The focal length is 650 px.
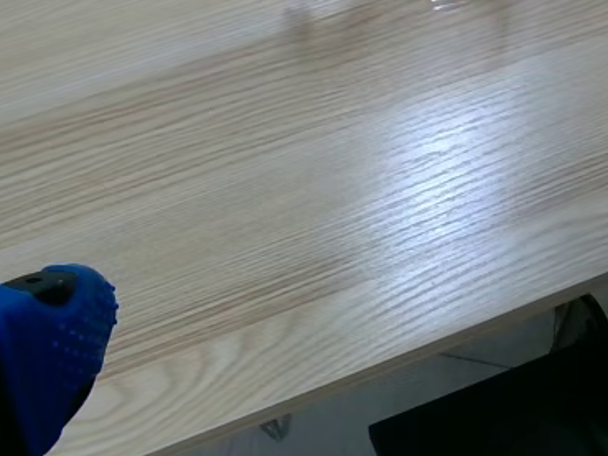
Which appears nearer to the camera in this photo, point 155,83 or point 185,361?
point 185,361

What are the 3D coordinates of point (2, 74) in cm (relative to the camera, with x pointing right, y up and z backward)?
(-16.9, 8.6, -37.2)

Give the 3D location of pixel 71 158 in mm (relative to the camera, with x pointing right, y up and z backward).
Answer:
(-117, 35, -332)

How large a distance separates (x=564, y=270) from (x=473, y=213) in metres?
0.05

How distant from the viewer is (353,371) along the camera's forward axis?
0.25m

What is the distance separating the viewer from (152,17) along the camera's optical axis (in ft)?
1.25

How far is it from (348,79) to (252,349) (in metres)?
0.15

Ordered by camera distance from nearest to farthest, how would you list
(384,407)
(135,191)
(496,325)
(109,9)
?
(496,325) < (135,191) < (109,9) < (384,407)

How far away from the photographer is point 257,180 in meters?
0.31

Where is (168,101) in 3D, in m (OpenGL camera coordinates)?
(-0.070, 0.066, -0.345)

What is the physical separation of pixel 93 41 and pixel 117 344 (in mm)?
191

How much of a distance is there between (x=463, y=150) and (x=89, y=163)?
18.4cm

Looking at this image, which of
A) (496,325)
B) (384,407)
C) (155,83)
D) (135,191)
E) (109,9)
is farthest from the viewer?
(384,407)

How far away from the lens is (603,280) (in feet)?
0.87

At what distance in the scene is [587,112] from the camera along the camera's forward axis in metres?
0.31

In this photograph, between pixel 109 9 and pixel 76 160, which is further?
pixel 109 9

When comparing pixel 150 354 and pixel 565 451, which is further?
pixel 565 451

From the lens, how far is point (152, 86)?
352 mm

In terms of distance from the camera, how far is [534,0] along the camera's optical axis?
352mm

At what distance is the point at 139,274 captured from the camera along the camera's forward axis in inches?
11.44

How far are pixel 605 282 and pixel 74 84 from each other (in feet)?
0.94

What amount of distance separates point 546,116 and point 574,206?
0.05 meters

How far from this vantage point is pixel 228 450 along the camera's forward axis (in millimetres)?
898
